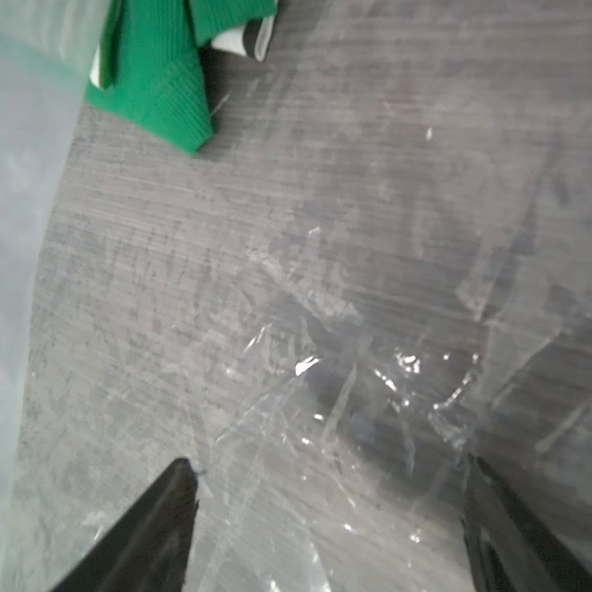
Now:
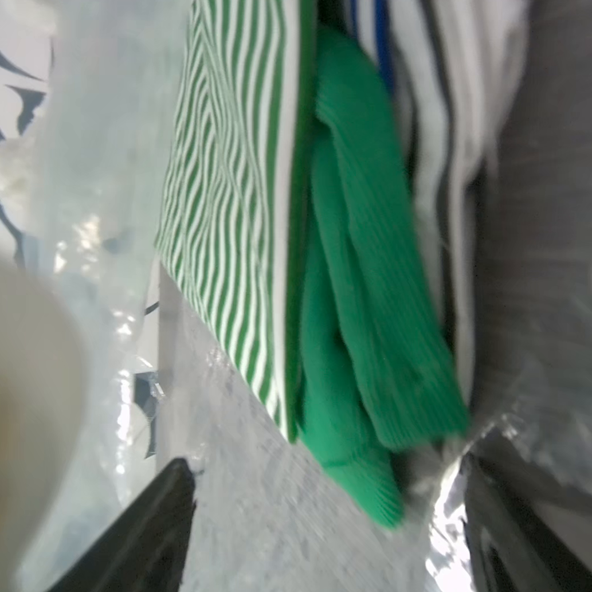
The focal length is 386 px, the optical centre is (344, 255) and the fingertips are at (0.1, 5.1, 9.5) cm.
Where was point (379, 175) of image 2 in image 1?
out of view
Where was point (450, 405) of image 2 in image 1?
out of view
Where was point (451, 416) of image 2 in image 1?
out of view
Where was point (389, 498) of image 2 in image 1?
[200, 116]
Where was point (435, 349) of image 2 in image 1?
out of view
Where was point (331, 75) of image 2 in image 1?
out of view
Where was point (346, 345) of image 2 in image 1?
out of view
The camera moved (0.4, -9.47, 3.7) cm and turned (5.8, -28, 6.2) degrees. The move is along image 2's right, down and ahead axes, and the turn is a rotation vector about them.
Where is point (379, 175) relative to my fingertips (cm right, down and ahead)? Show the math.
Same point in image 1: out of view, so can't triangulate
Depth ≈ 8.4 cm
Right of the camera ≈ 0.8 cm
Down from the camera ≈ -1.6 cm
Offset = (right, down, depth) - fingertips = (0.8, -1.6, 8.4) - (0.1, 5.1, 9.5) = (0.7, -6.7, -1.1) cm
Is that point where the fingertips would close? no
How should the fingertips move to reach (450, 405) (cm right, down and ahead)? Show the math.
Same point in image 1: out of view, so can't triangulate
Depth ≈ 8.7 cm
Right of the camera ≈ 2.4 cm
Down from the camera ≈ 3.1 cm
Offset = (right, down, depth) - fingertips = (2.4, 3.1, 8.7) - (0.1, 5.1, 9.5) = (2.3, -2.0, -0.8) cm
Is that point where the fingertips would close? no
